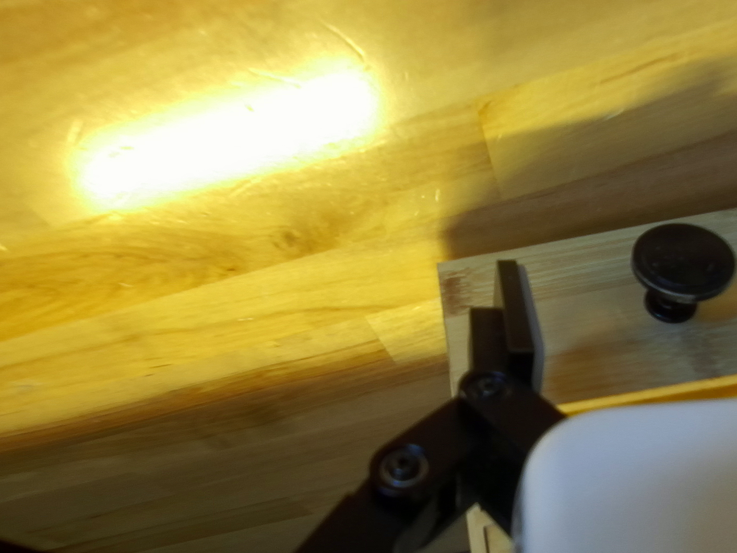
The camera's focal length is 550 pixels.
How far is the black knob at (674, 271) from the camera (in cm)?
17.0
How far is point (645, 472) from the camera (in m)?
0.07
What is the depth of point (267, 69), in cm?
15.8
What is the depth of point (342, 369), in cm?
28.4
